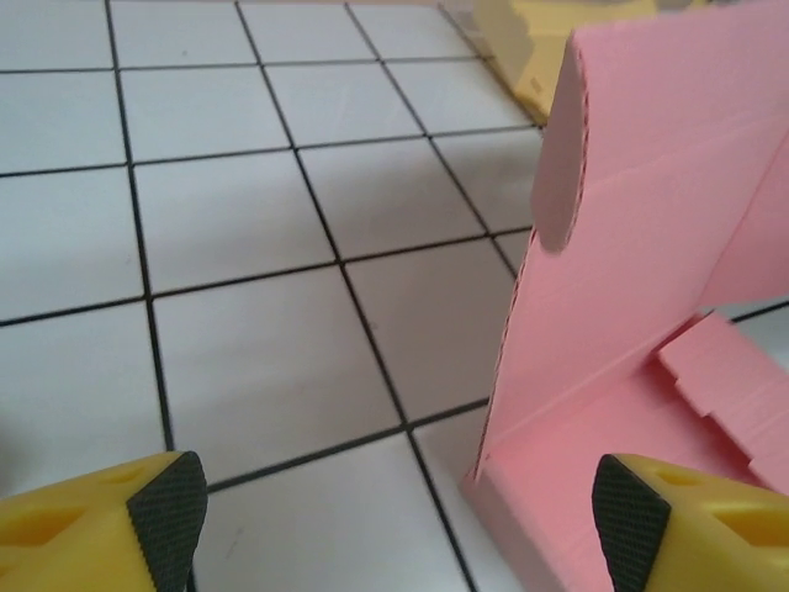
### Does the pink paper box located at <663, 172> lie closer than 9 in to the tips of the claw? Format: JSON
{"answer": true}

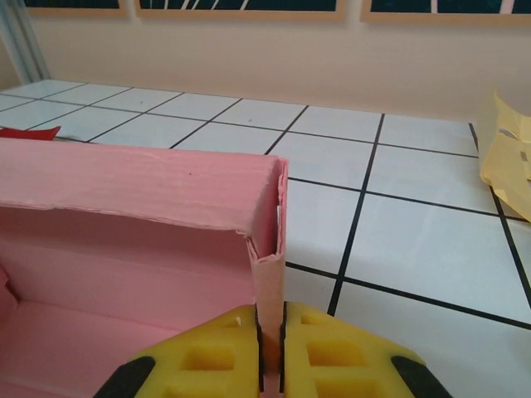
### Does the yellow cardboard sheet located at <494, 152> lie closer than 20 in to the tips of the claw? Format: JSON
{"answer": true}

